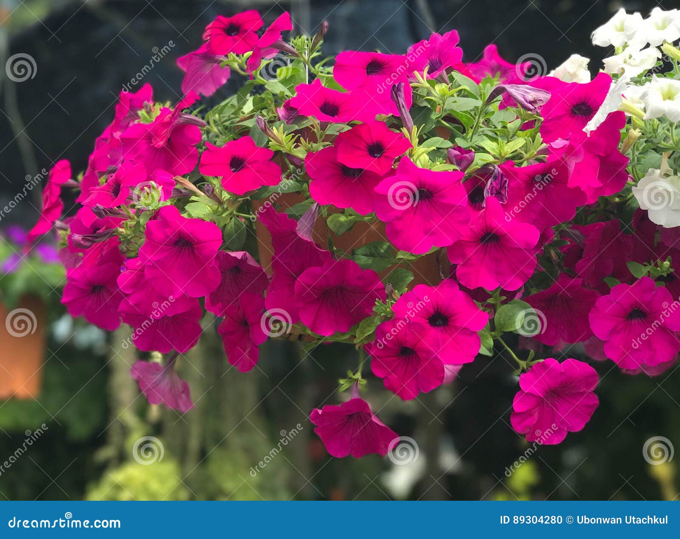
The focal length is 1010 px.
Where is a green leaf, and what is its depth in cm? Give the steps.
Location: (375, 256)
Edges: (352, 256), (394, 256)
Span in pixels = 394 - 352 = 42 px
Actual span ~ 3.2 cm
Depth = focal length * actual span / span in pixels = 1010 * 3.2 / 42 = 77.0 cm
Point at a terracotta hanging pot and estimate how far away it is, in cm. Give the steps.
Location: (348, 243)
Edges: (257, 220), (447, 268)
Span in pixels = sqrt((447 - 257)**2 + (268 - 220)**2) = 196 px
Actual span ~ 15.7 cm
Depth = focal length * actual span / span in pixels = 1010 * 15.7 / 196 = 80.9 cm
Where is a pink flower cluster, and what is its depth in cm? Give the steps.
Location: (387, 196)
Edges: (45, 191), (678, 282)
Span in pixels = sqrt((678 - 45)**2 + (282 - 191)**2) = 640 px
Actual span ~ 47.6 cm
Depth = focal length * actual span / span in pixels = 1010 * 47.6 / 640 = 75.1 cm
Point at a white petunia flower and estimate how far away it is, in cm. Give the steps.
Location: (632, 60)
Edges: (604, 67), (660, 54)
Span in pixels = sqrt((660 - 604)**2 + (67 - 54)**2) = 57 px
Actual span ~ 4.6 cm
Depth = focal length * actual span / span in pixels = 1010 * 4.6 / 57 = 81.5 cm
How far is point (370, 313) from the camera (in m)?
0.751
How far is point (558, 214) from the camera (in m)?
0.733
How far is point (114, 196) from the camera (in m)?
0.802
